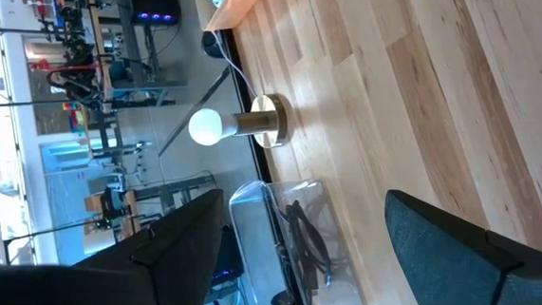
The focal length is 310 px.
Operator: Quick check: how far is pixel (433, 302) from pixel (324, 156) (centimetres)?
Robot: 38.7 centimetres.
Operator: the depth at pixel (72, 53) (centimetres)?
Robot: 315.3 centimetres.
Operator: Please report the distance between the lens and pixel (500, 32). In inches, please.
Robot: 9.8 inches.
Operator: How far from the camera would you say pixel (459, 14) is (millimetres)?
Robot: 274 millimetres.
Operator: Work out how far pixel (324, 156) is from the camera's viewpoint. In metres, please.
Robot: 0.461 metres.
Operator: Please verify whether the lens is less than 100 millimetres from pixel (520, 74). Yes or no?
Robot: No.
